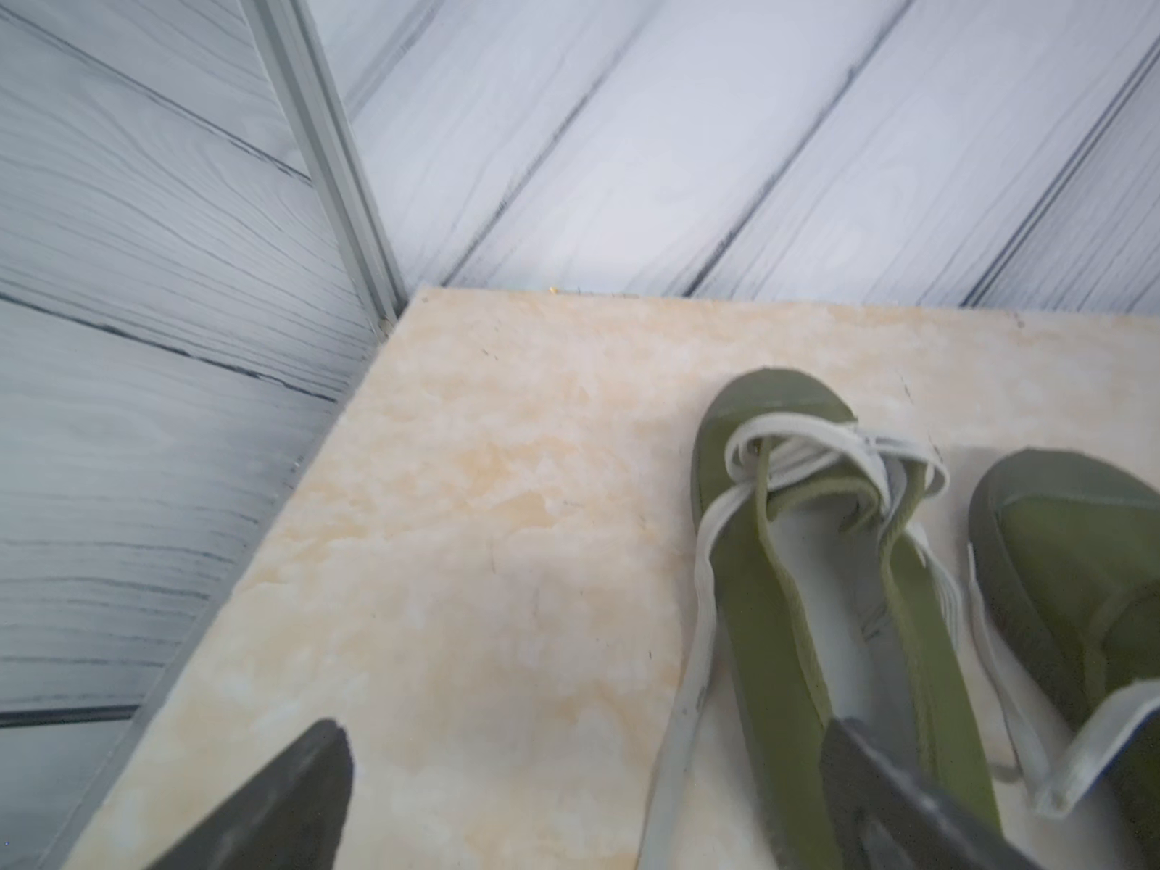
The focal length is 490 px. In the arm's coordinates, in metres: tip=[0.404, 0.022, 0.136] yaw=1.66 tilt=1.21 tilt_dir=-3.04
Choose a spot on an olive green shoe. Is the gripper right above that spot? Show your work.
Olive green shoe: pixel (1118, 596)
Spot straight below the gripper: (581, 830)
Error right in the picture ≈ 0.212 m
Error up in the picture ≈ 0.062 m
Picture right, in the arm's axes = (cos(yaw), sin(yaw)) = (cos(1.66), sin(1.66)) = (-0.089, 0.996)
Picture up, in the arm's axes = (-sin(yaw), cos(yaw)) = (-0.996, -0.089)
Move = error right × picture right + error up × picture up = 0.212 × (-0.089, 0.996) + 0.062 × (-0.996, -0.089) = (-0.081, 0.206) m
Target = tip + move = (0.404, 0.022) + (-0.081, 0.206) = (0.323, 0.228) m
Distance to move = √((-0.081)² + 0.206²) = 0.221 m
Lined up (within 0.02 m)? 0.221 ≥ 0.02, so no
